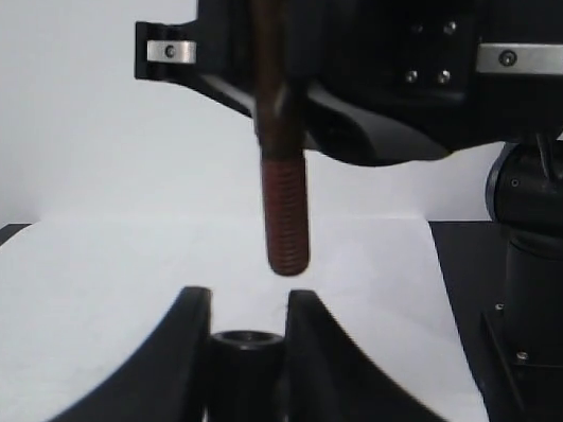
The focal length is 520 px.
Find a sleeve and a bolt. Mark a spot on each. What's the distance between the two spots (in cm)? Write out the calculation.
Sleeve: at (245, 365), depth ≈ 10.5 cm
Bolt: at (284, 211), depth ≈ 10.5 cm
Difference across the image ≈ 3.2 cm
Depth difference = 10.5 - 10.5 = 0.0 cm
Distance = √(difference across the image² + depth difference²) = √(3.2² + 0.0²) = 3.2 cm
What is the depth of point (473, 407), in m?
0.371
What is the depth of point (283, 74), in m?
0.095
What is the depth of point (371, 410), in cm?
7.1
